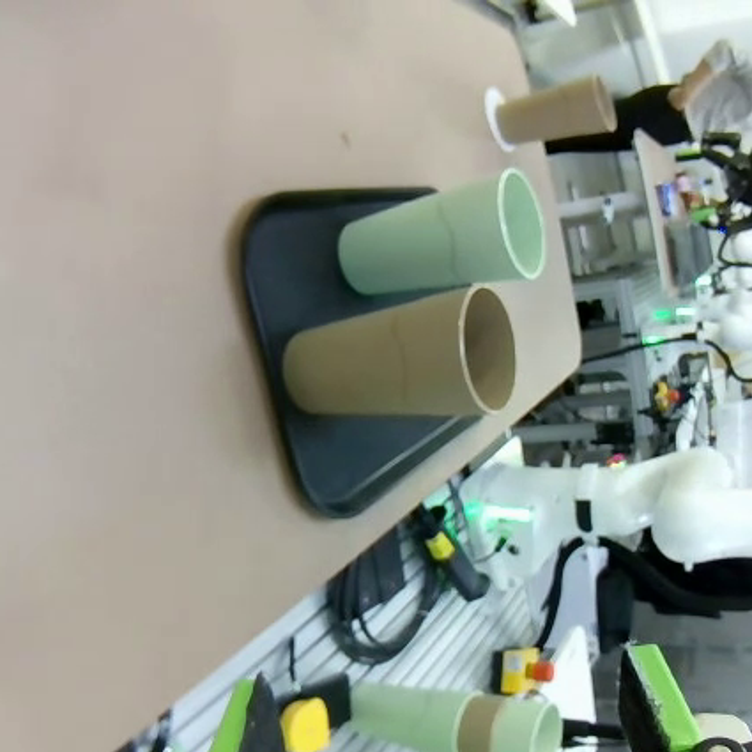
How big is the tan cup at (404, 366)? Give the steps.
Physical size ≈ 16.8 cm
Endpoints: (288, 391), (513, 343)
Size in the image = √((513 − 288)² + (391 − 343)²) = 230 px
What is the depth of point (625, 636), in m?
2.399
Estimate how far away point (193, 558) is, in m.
0.400
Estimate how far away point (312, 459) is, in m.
0.500
